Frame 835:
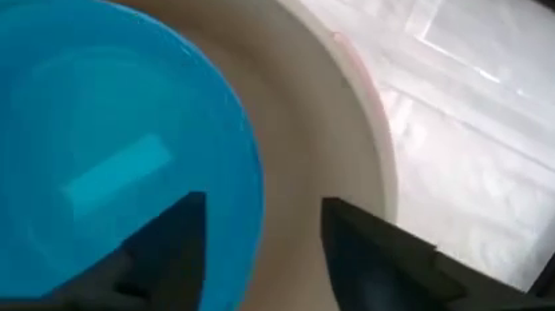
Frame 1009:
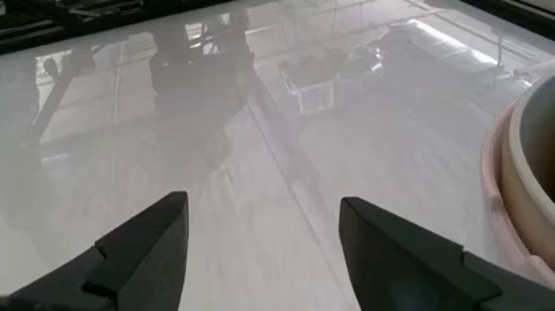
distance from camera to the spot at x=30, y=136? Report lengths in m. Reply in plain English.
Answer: 0.417 metres, roughly.
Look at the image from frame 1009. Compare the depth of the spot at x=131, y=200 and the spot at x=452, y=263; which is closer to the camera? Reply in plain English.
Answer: The spot at x=452, y=263 is the nearer one.
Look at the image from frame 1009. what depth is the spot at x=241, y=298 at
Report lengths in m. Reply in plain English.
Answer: Somewhere near 0.245 metres.
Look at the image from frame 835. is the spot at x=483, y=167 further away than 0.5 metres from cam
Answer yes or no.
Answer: No.
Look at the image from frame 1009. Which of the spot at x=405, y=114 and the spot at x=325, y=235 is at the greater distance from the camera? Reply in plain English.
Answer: Looks like the spot at x=405, y=114.
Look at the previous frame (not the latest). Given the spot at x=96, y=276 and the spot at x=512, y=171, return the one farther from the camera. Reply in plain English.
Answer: The spot at x=512, y=171 is the farther one.
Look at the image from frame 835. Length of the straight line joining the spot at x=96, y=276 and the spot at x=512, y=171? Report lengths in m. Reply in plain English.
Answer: Close to 0.243 metres.
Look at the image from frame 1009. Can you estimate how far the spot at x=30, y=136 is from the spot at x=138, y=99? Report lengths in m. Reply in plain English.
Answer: About 0.118 metres apart.
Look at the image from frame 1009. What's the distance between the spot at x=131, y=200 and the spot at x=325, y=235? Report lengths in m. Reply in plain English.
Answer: 0.149 metres or so.
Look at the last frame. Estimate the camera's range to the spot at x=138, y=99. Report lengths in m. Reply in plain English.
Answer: Estimated at 0.454 metres.
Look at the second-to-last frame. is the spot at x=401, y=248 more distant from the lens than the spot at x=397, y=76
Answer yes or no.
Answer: No.
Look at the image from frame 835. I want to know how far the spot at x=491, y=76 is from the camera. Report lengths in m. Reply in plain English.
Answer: Maybe 0.238 metres.
